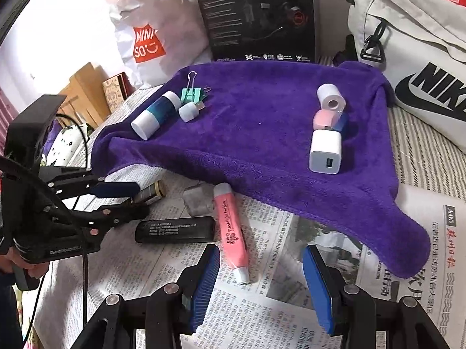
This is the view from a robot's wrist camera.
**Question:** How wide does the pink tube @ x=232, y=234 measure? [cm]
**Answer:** 1.7 centimetres

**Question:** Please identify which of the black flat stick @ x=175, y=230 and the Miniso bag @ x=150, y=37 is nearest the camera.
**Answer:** the black flat stick

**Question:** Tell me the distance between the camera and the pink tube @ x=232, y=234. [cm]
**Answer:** 15.1 centimetres

